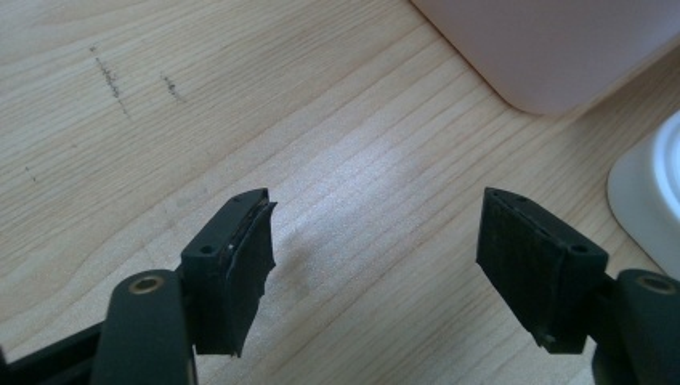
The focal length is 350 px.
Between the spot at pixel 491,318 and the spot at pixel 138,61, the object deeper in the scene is the spot at pixel 138,61.
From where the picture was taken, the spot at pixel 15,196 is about 134 millimetres away.
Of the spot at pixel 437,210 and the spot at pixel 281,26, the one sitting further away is the spot at pixel 281,26.
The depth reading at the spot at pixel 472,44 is 143 millimetres.
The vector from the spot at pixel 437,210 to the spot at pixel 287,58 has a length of 91 millimetres.
